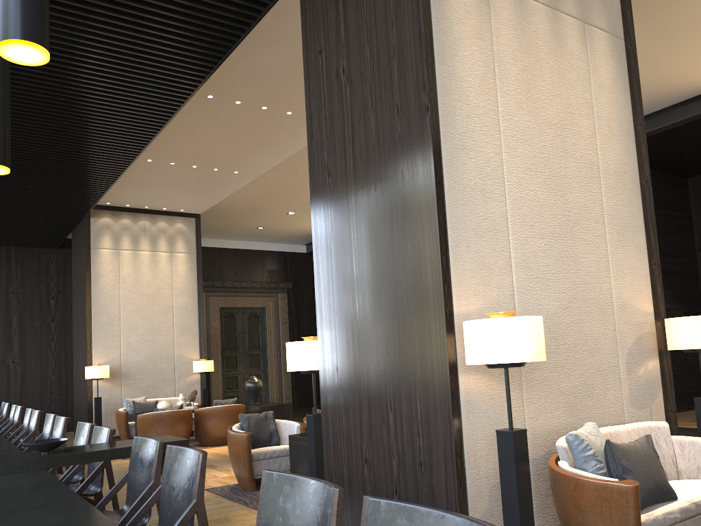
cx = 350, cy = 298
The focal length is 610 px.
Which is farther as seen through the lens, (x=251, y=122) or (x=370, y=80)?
(x=251, y=122)

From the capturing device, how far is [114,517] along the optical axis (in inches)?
121

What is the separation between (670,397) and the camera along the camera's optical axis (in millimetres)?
4209

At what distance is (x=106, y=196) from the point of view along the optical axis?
10.3m

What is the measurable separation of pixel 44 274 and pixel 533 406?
12.2m

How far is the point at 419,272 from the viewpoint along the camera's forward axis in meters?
3.25

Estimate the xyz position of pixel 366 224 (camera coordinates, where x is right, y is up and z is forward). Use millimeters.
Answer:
(97, 446, 3658)

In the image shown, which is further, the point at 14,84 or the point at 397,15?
the point at 14,84

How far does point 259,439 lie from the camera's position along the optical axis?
239 inches

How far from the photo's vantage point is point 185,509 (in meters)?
2.53

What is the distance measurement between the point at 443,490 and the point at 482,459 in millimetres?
263

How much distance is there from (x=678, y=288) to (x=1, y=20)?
37.5ft

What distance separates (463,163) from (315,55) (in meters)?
1.52

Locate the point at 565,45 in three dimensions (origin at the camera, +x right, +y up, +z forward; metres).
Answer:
(1.42, 1.68, 4.01)

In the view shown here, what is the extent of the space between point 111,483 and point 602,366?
314cm

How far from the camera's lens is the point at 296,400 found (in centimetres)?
1598

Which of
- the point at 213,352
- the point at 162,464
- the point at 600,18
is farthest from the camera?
the point at 213,352

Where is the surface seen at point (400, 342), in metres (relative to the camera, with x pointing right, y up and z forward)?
(0.28, -0.24, 3.38)

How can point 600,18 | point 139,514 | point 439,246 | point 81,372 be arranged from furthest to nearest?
1. point 81,372
2. point 600,18
3. point 439,246
4. point 139,514

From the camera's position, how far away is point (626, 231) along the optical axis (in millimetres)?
4161

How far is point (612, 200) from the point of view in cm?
411

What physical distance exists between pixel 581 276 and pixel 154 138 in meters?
5.39

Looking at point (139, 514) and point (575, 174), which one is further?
point (575, 174)
